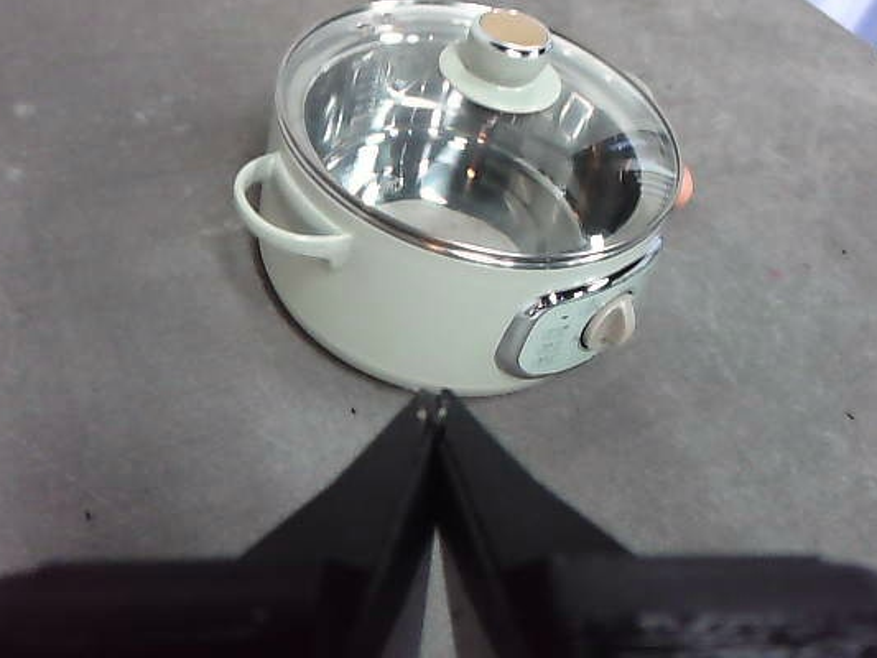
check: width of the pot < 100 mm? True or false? False.
